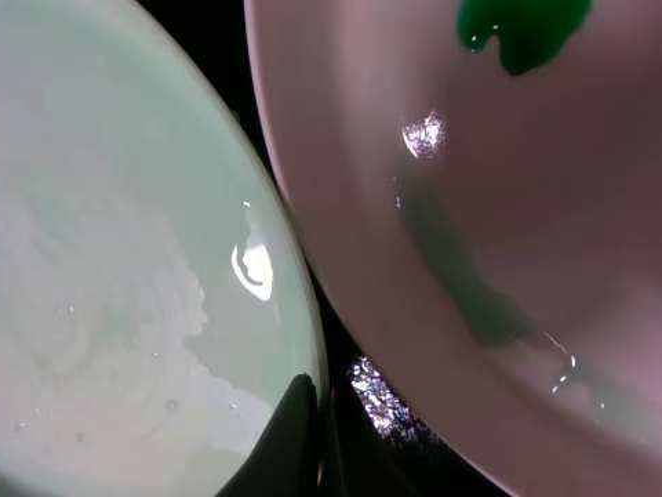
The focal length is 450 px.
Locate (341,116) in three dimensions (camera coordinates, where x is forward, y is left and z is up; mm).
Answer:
(78, -2, 23)

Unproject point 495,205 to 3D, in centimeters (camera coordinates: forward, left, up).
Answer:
(8.2, -3.0, 0.8)

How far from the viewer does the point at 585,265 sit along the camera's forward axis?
0.269ft

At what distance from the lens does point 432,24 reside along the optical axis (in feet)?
0.242

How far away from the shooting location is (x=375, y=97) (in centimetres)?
7.7

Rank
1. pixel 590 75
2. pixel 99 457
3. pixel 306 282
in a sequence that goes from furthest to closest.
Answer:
1. pixel 99 457
2. pixel 306 282
3. pixel 590 75

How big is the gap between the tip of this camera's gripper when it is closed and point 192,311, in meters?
0.040

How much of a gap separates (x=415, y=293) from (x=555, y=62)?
4.5cm

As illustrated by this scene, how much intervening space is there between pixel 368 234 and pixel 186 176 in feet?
0.140

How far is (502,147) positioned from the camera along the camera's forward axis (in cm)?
7.9

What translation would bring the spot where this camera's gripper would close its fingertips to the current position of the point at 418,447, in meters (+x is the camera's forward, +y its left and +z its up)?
(0.010, -0.024, -0.012)

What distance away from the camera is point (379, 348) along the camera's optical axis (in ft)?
0.292

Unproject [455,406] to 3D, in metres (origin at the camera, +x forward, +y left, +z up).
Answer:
(0.088, -0.024, -0.031)

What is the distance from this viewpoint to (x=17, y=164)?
0.111m

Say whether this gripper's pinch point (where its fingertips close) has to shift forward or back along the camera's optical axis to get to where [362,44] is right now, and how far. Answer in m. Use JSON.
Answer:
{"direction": "back", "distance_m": 0.021}

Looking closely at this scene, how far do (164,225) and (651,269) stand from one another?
3.89 inches

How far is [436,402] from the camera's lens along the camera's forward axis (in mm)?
89

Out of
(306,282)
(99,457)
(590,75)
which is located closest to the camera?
(590,75)

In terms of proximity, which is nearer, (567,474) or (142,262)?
(567,474)

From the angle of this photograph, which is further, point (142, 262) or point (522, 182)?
point (142, 262)

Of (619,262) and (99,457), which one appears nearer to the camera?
(619,262)

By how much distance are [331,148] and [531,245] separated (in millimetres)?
41

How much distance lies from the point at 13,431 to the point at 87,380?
49 mm

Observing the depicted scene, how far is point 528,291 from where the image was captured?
8.5cm

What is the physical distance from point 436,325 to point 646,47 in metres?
0.056

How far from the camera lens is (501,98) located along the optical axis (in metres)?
0.076

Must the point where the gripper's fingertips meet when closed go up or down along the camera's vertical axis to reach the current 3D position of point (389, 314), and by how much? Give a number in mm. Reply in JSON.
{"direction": "up", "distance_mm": 22}
